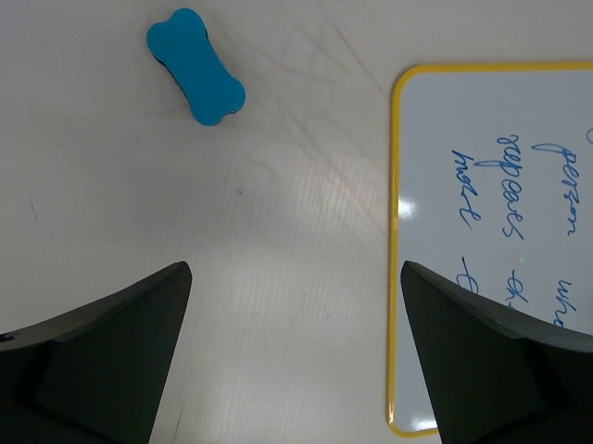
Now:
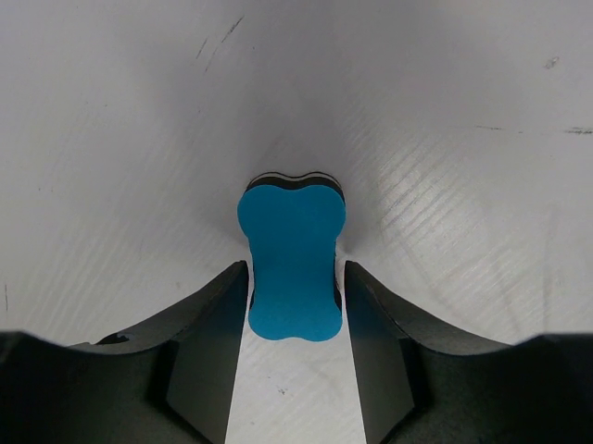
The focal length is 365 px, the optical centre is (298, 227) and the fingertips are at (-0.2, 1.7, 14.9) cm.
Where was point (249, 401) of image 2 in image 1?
[224, 212]
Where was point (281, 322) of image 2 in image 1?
[213, 107]
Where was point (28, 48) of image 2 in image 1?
out of view
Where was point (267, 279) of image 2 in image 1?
[189, 84]
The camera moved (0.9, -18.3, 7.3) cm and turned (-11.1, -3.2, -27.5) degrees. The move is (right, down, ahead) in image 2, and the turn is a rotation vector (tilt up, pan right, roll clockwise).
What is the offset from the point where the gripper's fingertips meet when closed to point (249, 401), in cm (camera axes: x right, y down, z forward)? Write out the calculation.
Match in image 1: (224, 212)
Lens distortion: small
Corrected for the turn = (224, 212) rotated by (11.1, 3.2, 27.5) degrees = (275, 114)
Disparity in y = 114 - 401 = -287 px
Pixels from centre = 114 - 227 = -113 px
Depth = (focal length × move down - pixels from centre × move ahead) / disparity = (365 × (-18.3) - (-113) × 7.3) / (-287) = (-6679.5 - (-824.9)) / (-287) = -5854.6 / (-287) = 20.4 cm
Right of the camera = (x - centre x) × depth / focal length = (249 - 298) × 20.4 / 365 = -2.7 cm
Down from the camera = (y - centre y) × depth / focal length = (401 - 227) × 20.4 / 365 = 9.7 cm
From the fingertips = (right, down, depth) - fingertips = (-2.7, 9.7, 20.4) - (-0.2, 1.7, 14.9) = (-2.5, 8.0, 5.5) cm
Between the fingers? no
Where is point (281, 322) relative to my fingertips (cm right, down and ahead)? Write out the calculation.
Match in image 1: (213, 107)
Lens distortion: small
Corrected for the turn = (213, 107) rotated by (11.1, 3.2, 27.5) degrees = (315, 2)
Disparity in y = 2 - 322 = -320 px
Pixels from centre = 2 - 227 = -225 px
Depth = (focal length × move down - pixels from centre × move ahead) / disparity = (365 × (-18.3) - (-225) × 7.3) / (-320) = (-6679.5 - (-1642.5)) / (-320) = -5037 / (-320) = 15.7 cm
Right of the camera = (x - centre x) × depth / focal length = (281 - 298) × 15.7 / 365 = -0.7 cm
Down from the camera = (y - centre y) × depth / focal length = (322 - 227) × 15.7 / 365 = 4.1 cm
From the fingertips = (right, down, depth) - fingertips = (-0.7, 4.1, 15.7) - (-0.2, 1.7, 14.9) = (-0.5, 2.4, 0.8) cm
Between the fingers? no
